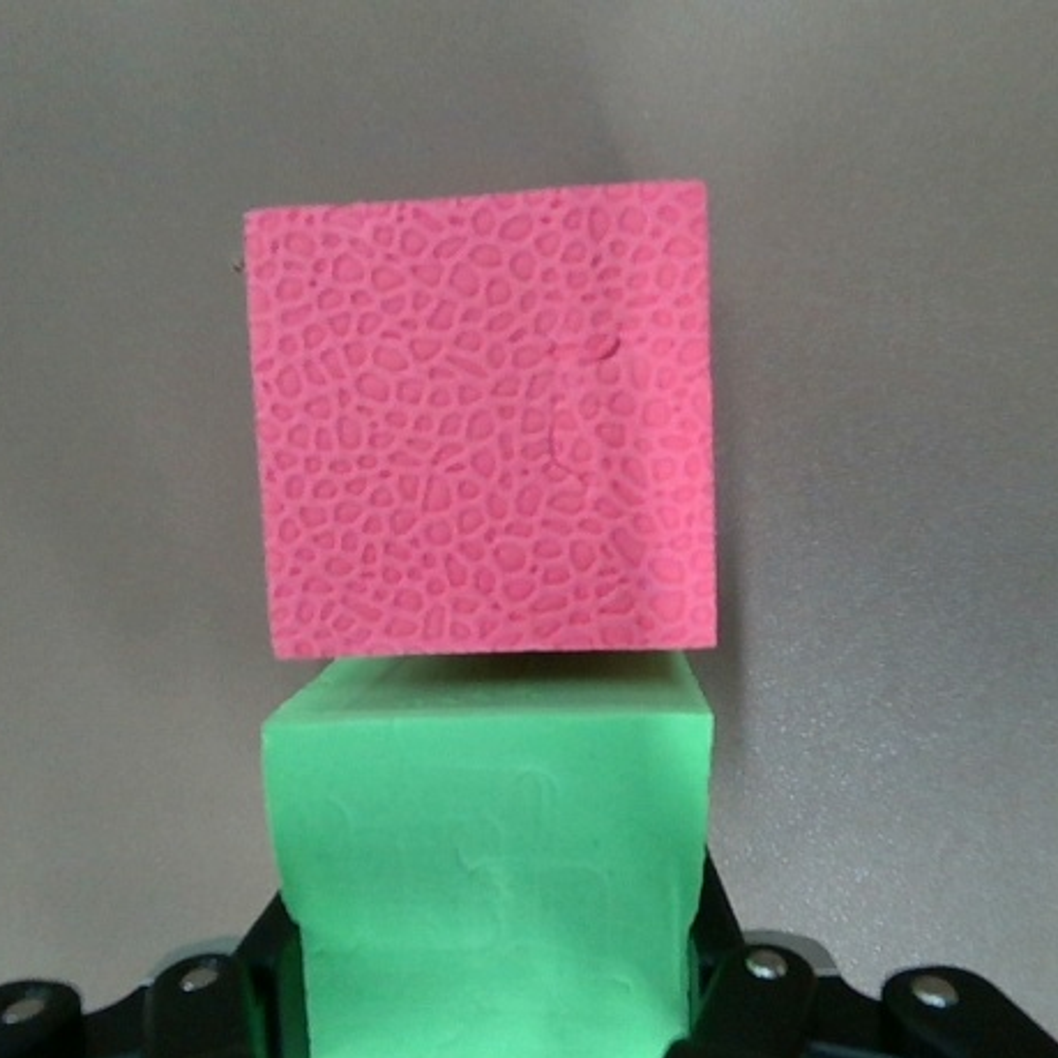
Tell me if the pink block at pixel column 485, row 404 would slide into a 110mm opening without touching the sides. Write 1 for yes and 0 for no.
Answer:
1
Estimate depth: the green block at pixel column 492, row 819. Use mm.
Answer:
115mm.
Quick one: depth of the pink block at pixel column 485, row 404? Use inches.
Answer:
The pink block at pixel column 485, row 404 sits about 4in away.
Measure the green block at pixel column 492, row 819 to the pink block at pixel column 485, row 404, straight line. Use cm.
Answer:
approx 5cm
